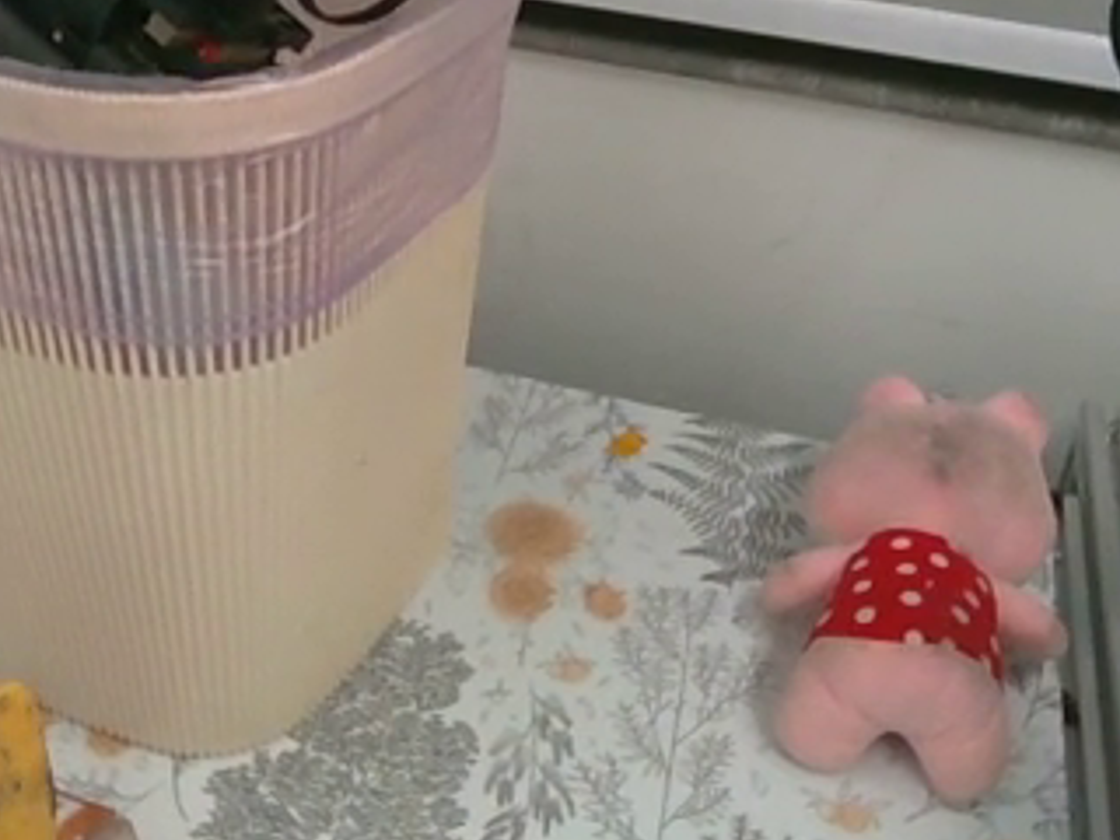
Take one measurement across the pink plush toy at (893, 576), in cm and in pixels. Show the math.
Real size ≈ 11.2 cm
Edge pixels: (802, 553), (1053, 616)
Apparent size = √((1053 − 802)² + (616 − 553)²) = 259 px
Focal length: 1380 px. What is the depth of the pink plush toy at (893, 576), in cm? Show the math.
Depth = focal length × real size ÷ apparent size = 1380 × 11.2 ÷ 259 = 59.7 cm
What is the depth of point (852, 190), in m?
0.829
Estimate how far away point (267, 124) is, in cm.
39.7
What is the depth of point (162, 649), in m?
0.511
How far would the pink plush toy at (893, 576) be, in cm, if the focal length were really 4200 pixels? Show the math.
Depth = focal length × real size ÷ apparent size = 4200 × 11.2 ÷ 259 = 181.6 cm
